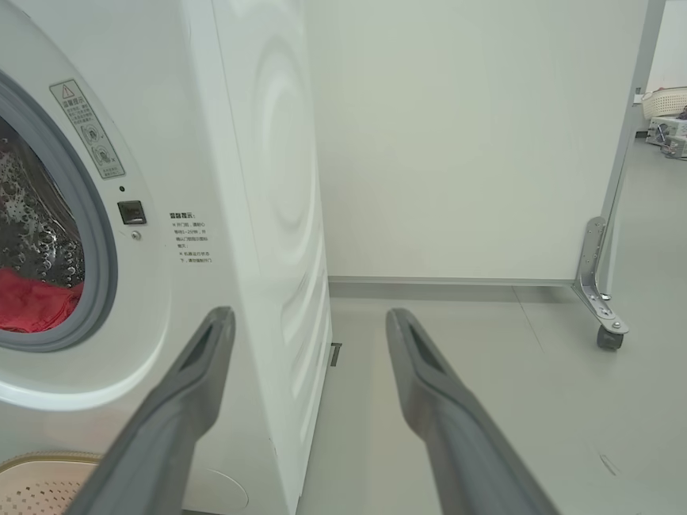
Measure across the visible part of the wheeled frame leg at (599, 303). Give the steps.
Real span ≈ 25.3 cm
Endpoints: (585, 234), (609, 349)
Apparent span = √((609 - 585)² + (349 - 234)²) = 117 px
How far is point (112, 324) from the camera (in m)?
0.405
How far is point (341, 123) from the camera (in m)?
0.813
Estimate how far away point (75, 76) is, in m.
0.286
